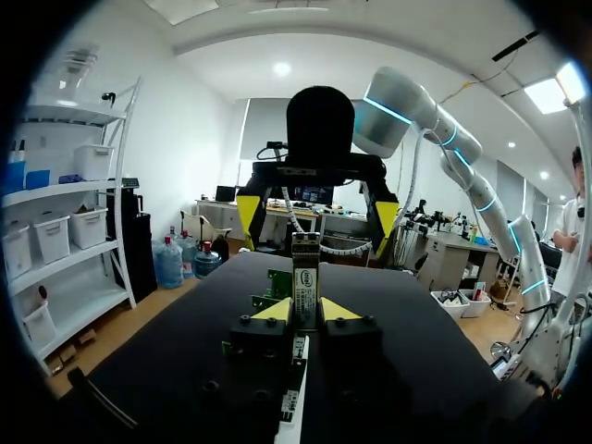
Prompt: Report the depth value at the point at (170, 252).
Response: 1.45 meters

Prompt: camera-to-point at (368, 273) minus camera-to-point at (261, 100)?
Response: -2.16 meters

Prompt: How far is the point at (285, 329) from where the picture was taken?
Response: 0.08 meters

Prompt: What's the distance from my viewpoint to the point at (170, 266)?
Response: 1.46 meters

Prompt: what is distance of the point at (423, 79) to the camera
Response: 1.46 meters

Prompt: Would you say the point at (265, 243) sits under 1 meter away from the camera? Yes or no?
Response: No

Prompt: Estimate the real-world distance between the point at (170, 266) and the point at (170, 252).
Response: 0.13 meters

